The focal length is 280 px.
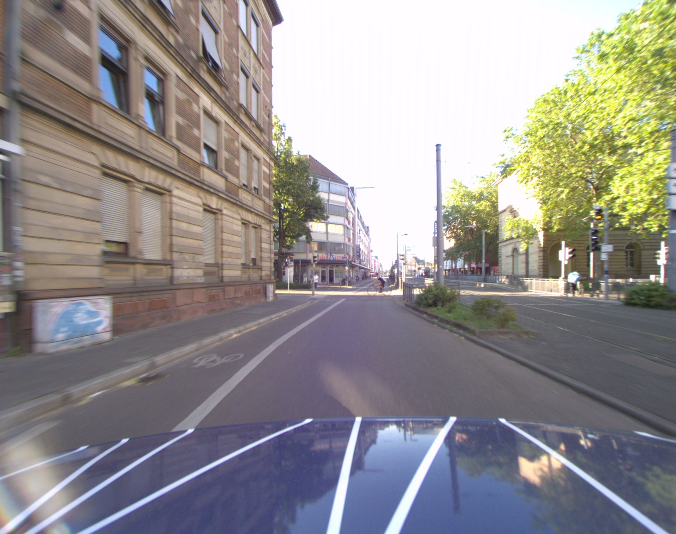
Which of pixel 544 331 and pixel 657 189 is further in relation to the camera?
pixel 657 189

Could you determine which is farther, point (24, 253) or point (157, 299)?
point (157, 299)

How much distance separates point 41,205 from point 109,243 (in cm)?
175

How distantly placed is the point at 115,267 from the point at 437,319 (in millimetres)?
9261

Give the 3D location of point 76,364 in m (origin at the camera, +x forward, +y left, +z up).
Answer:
(5.48, 4.77, -1.80)

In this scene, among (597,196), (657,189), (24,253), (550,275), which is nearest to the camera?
(24,253)

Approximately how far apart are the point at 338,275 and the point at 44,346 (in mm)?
39953

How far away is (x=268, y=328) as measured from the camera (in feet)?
30.8

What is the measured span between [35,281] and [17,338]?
109cm

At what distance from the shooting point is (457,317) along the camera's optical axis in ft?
31.2

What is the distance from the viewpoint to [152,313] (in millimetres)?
8504

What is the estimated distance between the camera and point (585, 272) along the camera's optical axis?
29.1 m

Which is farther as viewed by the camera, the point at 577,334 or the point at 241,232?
the point at 241,232

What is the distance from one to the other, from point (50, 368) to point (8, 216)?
2763mm

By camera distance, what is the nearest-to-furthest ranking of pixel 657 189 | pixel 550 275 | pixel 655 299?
pixel 655 299 → pixel 657 189 → pixel 550 275

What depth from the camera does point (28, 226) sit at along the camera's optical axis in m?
5.80

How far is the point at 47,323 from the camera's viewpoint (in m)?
5.52

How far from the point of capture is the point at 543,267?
29.8m

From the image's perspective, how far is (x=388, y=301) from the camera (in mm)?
17490

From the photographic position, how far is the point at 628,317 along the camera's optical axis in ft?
31.1

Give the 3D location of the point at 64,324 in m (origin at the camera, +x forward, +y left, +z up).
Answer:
(5.78, 5.23, -1.13)

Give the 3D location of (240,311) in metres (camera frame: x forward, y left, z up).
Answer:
(12.29, 4.11, -1.95)

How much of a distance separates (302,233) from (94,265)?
98.9 ft
